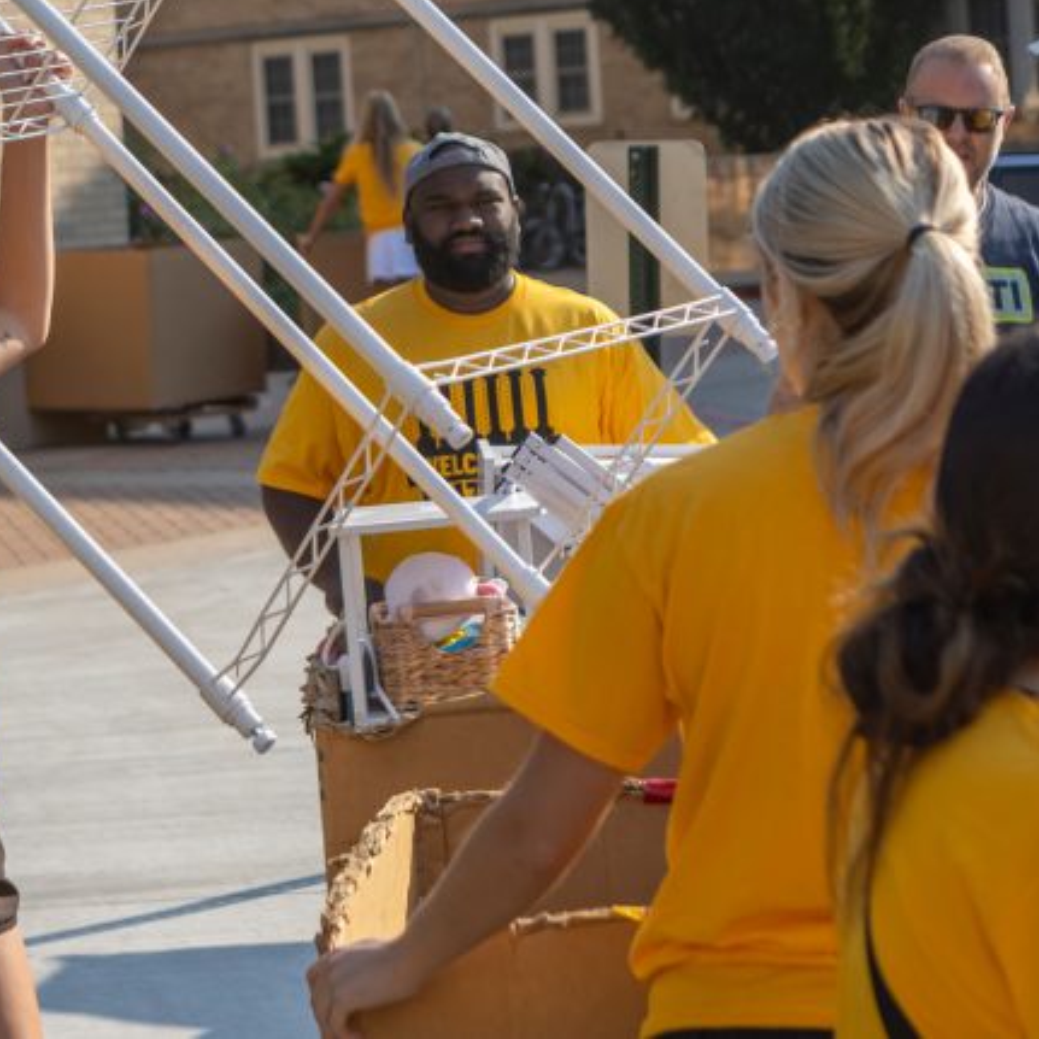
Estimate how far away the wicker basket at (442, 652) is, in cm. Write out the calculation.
Edge pixels: (370, 638), (515, 638)
Physical span ~ 20.0 cm
Span in pixels = 515 - 370 = 145 px
Focal length ~ 5290 px
Distance = focal length * physical span / span in pixels = 5290 * 20.0 / 145 = 729.7 cm
